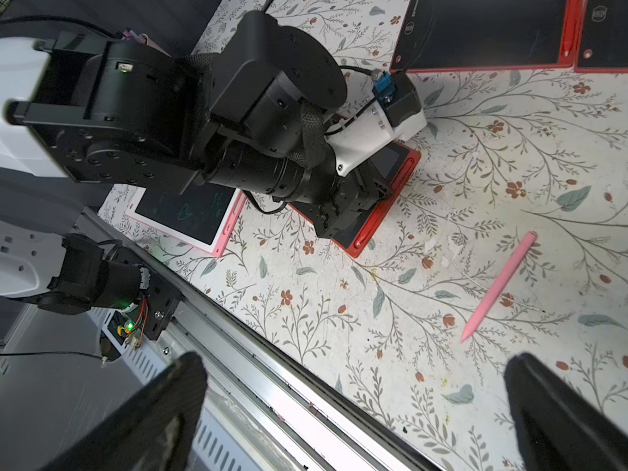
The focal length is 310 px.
Q: 0.08 m forward along the gripper axis — would that still leave it short of the pink stylus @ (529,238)?
A. Yes
B. No
A: A. Yes
Q: Tell me the sideways offset of the pink stylus relative to the end effector.
A. right: 0.160 m
B. left: 0.160 m
A: A. right: 0.160 m
